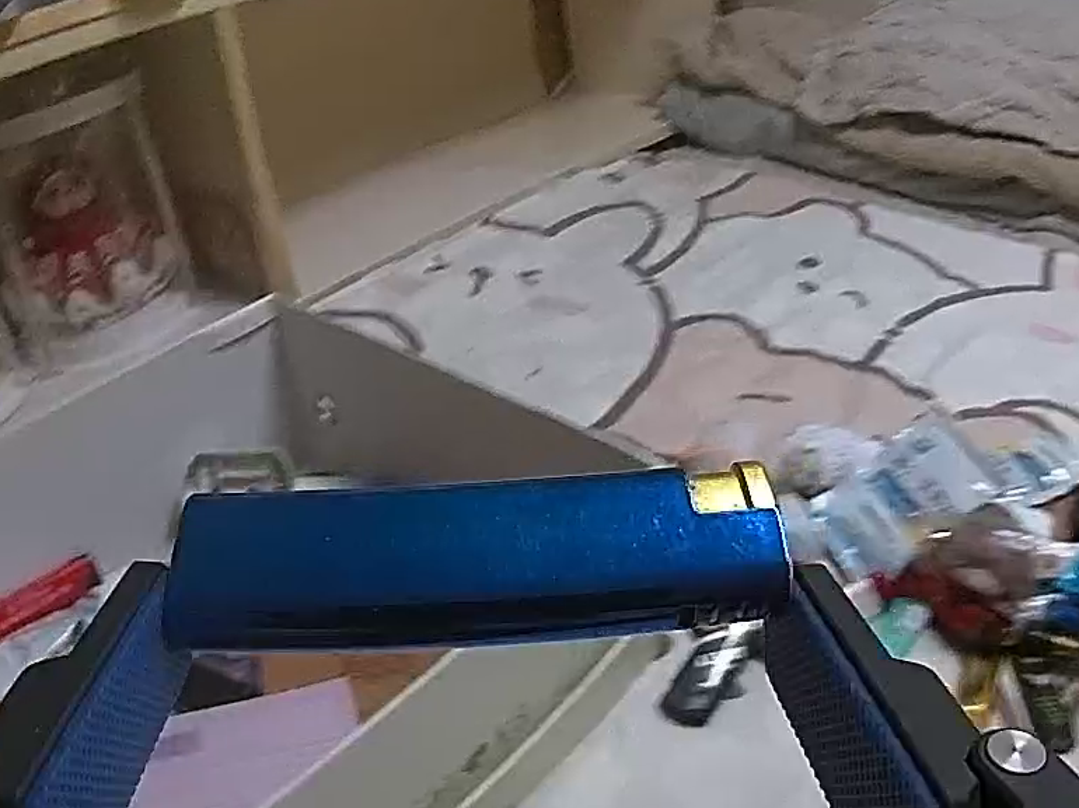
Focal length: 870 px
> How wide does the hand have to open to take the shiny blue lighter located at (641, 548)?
2.0 cm
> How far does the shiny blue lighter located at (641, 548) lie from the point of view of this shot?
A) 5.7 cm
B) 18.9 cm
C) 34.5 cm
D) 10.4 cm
D) 10.4 cm
